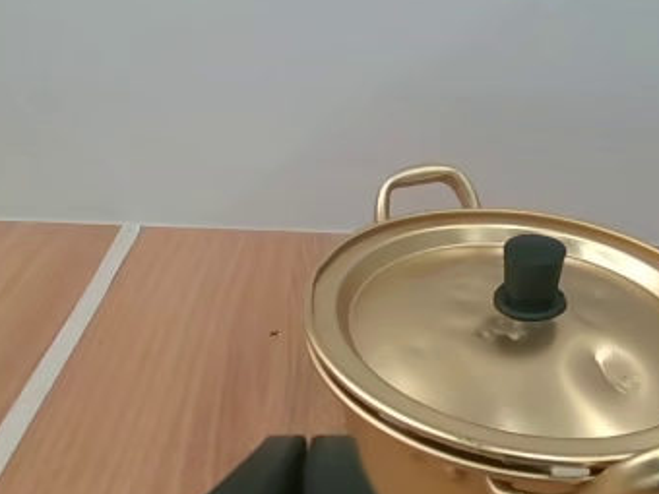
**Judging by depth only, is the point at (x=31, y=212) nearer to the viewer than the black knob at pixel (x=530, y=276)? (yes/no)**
No.

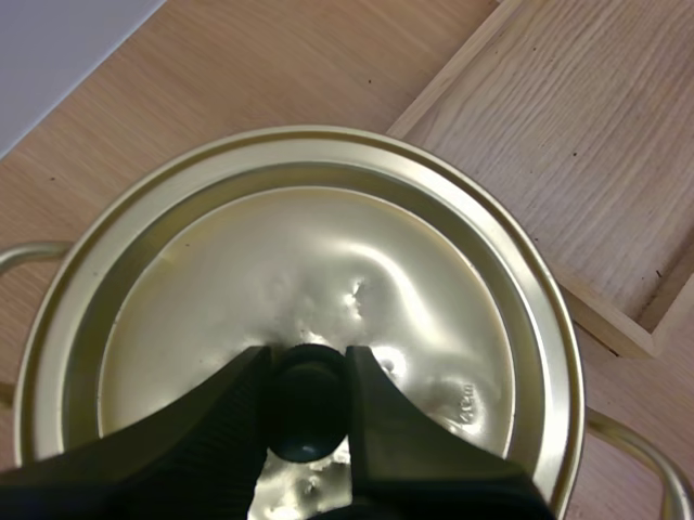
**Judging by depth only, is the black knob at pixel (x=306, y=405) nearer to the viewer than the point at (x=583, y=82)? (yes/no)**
Yes.

